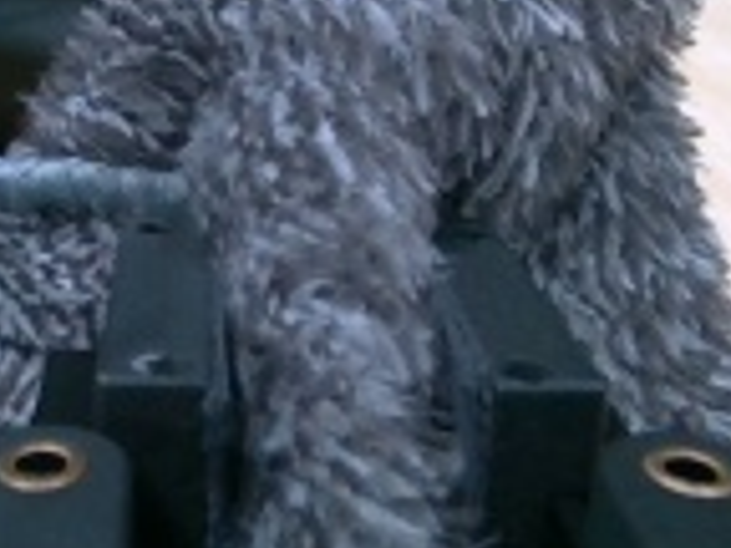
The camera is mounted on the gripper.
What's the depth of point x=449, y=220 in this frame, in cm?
Looks like 10 centimeters.
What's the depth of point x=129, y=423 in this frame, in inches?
3 inches or so.
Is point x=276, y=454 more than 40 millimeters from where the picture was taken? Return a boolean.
true
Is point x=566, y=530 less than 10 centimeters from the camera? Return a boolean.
true
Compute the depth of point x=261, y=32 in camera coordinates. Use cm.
Depth: 9 centimeters.
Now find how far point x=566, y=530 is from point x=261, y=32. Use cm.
I'd say 5 centimeters.
